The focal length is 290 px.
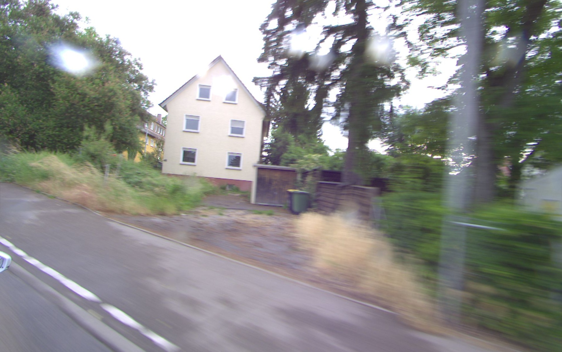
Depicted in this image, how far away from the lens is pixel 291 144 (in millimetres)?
21221

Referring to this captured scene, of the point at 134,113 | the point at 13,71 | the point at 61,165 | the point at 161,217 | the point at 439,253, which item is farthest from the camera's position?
the point at 134,113

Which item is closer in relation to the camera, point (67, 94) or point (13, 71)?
point (67, 94)

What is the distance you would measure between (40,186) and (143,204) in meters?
3.56

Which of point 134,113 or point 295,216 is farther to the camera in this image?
point 134,113

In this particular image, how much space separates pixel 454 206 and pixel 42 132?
18.9 m

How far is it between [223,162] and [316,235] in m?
19.6

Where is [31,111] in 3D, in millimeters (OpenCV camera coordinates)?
(-13759, -3794, 15871)

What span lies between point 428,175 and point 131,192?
13.6 m

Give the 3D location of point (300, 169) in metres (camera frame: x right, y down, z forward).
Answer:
(1.06, -0.79, 16.50)

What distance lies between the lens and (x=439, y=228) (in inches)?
147

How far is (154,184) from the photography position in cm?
1109

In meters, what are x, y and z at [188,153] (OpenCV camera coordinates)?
(-9.47, -2.90, 29.01)

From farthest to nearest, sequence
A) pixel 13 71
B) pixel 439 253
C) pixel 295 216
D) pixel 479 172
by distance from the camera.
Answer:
pixel 13 71, pixel 295 216, pixel 479 172, pixel 439 253

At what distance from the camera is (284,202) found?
56.1 ft

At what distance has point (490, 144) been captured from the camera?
25.3ft

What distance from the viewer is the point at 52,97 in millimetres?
16530

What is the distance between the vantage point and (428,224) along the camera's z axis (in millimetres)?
4013

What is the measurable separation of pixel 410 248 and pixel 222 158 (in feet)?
71.3

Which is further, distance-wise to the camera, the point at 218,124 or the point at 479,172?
the point at 218,124

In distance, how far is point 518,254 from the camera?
10.4ft

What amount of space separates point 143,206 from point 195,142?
53.6 ft

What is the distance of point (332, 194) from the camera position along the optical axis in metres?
11.5
